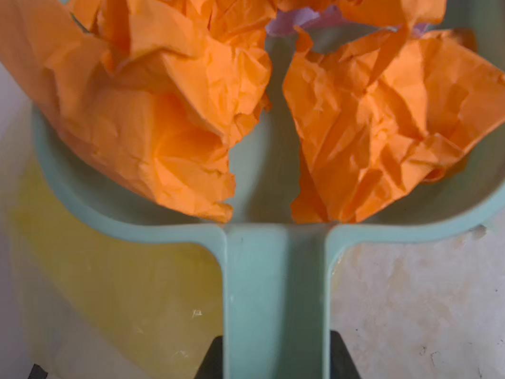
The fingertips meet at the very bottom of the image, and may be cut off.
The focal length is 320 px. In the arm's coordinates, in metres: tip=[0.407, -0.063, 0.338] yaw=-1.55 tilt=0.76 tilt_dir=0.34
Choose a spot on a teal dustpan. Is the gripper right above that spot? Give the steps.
Teal dustpan: at (277, 258)
Where the gripper would land: (267, 358)
Gap right in the image ≈ 0.009 m
Gap up in the image ≈ 0.027 m
Image right, in the arm's axes = (cos(yaw), sin(yaw)) = (cos(-1.55), sin(-1.55)) = (0.021, -1.000)
Image up, in the arm's axes = (-sin(yaw), cos(yaw)) = (1.000, 0.021)
Move = gap right · image right + gap up · image up = 0.009 · (0.021, -1.000) + 0.027 · (1.000, 0.021) = (0.027, -0.008) m
Goal = tip + move = (0.407, -0.063) + (0.027, -0.008) = (0.434, -0.071) m
Length of the move = √(0.027² + (-0.008)²) = 0.028 m
Lined up (within 0.02 m)? 0.028 ≥ 0.02, so no
